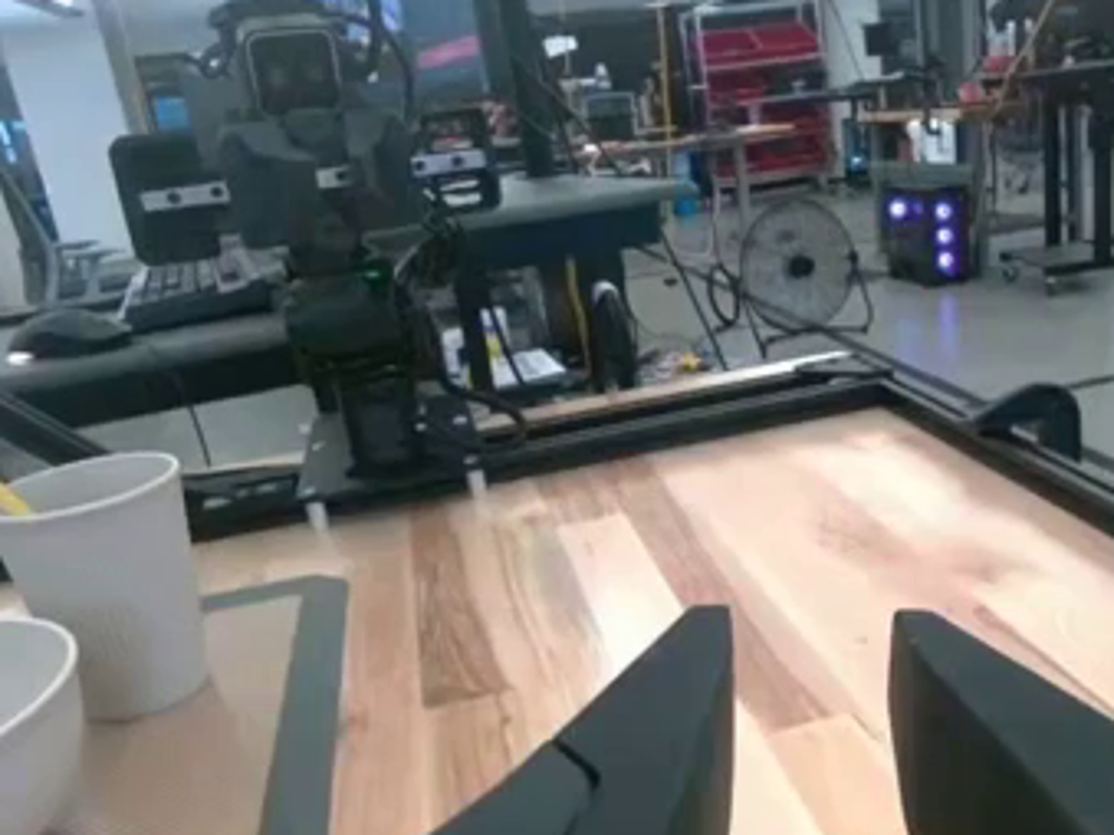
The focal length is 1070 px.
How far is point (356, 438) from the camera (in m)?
0.73
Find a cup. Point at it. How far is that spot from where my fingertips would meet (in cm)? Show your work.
Where the fingertips would meet: at (815, 652), depth ≈ 10.9 cm
Cup: at (103, 583), depth ≈ 46.6 cm
Forward = object depth - fingertip depth = 46.6 - 10.9 = 35.7 cm
Right of the fingertips ≈ -27.9 cm
Down from the fingertips ≈ 3.1 cm
Straight-line distance = √(forward² + right² + down²) = √(35.7² + (-27.9)² + 3.1²) = 45.4 cm
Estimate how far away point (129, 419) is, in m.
1.04
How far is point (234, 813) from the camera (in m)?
0.42
